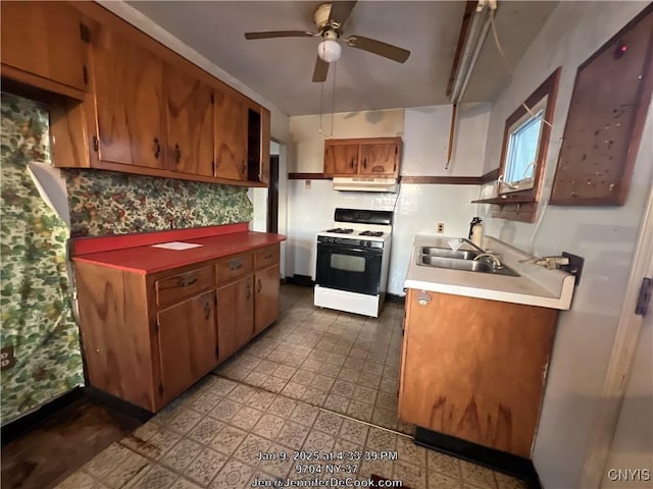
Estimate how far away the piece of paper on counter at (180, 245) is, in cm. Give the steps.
Endpoints: (152, 245), (201, 245)
Real size: about 36.5 cm
Apparent size = 201 - 152 = 49 px
Focal length: about 260 px
Depth = focal length * real size / apparent size = 260 * 36.5 / 49 = 193.7 cm
